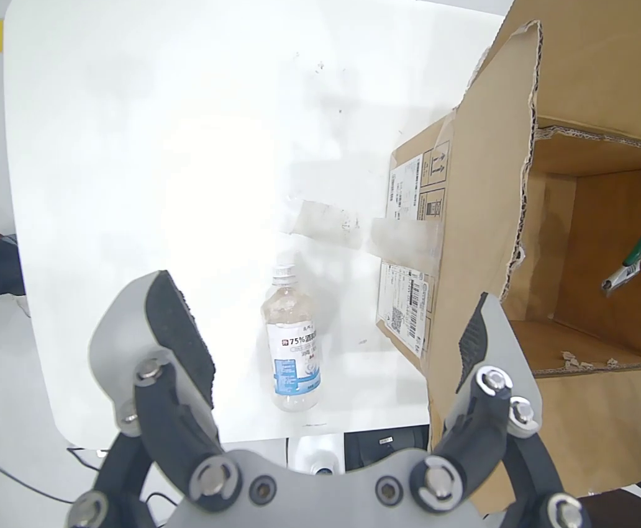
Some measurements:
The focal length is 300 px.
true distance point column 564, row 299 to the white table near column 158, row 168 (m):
0.604
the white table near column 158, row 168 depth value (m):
0.360
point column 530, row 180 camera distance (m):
0.417
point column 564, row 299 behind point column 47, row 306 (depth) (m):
0.071
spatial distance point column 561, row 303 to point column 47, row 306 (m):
0.732
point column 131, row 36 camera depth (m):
0.337
